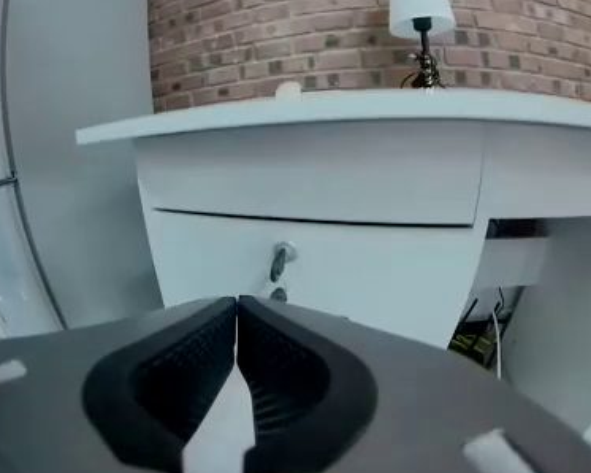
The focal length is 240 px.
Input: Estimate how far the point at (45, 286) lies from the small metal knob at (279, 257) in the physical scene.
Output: 0.544 m
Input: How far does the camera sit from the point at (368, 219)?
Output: 0.186 m
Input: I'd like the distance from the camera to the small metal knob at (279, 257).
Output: 0.207 m
